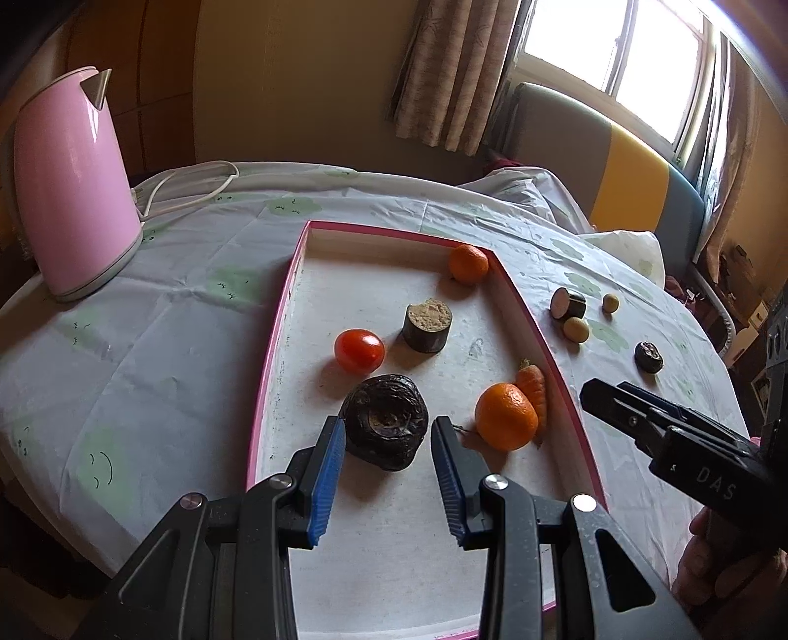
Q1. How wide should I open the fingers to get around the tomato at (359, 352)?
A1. Looks like 3.0 cm.

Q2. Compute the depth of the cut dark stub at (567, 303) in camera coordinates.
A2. 26.6 cm, roughly.

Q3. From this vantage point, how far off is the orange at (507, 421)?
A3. That's 15.3 cm.

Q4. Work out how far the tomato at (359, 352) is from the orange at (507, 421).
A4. Close to 9.3 cm.

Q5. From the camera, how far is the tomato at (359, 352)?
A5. Its depth is about 17.5 cm.

